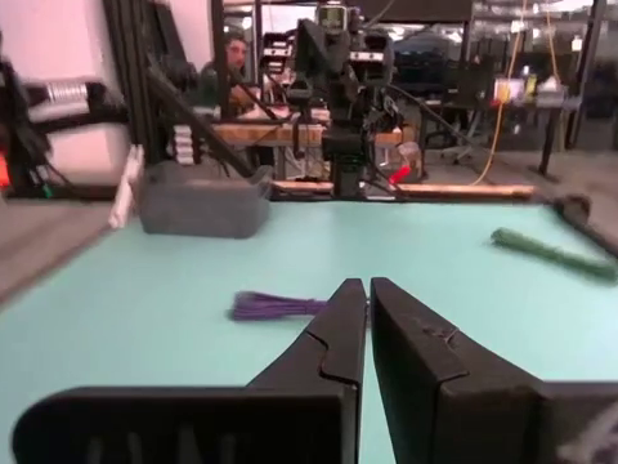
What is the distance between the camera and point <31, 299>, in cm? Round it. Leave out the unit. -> 43
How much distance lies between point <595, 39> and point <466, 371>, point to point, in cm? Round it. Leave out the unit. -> 498
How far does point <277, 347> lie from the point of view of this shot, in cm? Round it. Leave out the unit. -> 36
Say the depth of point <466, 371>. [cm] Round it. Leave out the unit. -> 6
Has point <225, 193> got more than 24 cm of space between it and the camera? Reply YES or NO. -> YES
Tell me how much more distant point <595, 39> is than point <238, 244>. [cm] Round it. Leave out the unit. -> 323
